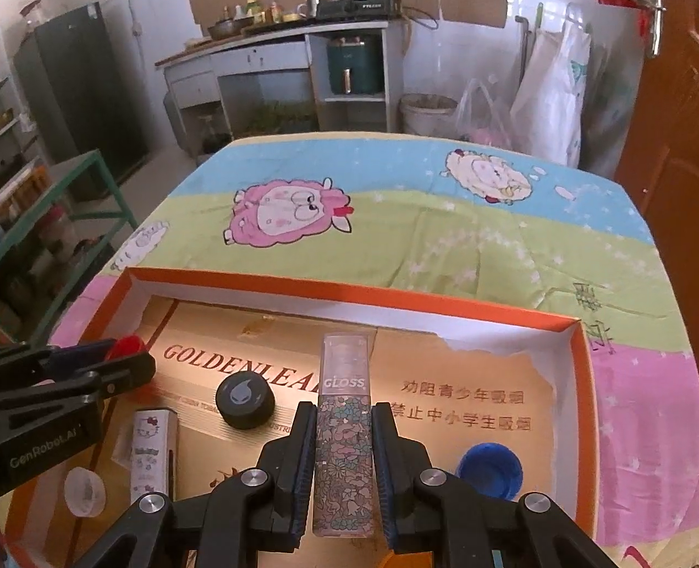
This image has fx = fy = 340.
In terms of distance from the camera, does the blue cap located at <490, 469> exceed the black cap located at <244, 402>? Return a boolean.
false

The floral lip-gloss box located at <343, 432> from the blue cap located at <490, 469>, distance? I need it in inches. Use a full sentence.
The Euclidean distance from the floral lip-gloss box located at <343, 432> to the blue cap located at <490, 469> measures 2.9 inches.

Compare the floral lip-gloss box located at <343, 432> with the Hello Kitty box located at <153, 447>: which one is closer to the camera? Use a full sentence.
Looking at the floral lip-gloss box located at <343, 432> and the Hello Kitty box located at <153, 447>, the camera sits closer to the floral lip-gloss box.

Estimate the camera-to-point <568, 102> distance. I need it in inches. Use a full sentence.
The distance between the lens and point <568, 102> is 32.7 inches.

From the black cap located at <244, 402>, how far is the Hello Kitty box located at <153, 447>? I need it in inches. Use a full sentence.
Going straight from the black cap located at <244, 402> to the Hello Kitty box located at <153, 447> covers 2.2 inches.

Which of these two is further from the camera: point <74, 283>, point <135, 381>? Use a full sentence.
As for point <74, 283> and point <135, 381>, the farther away is point <74, 283>.

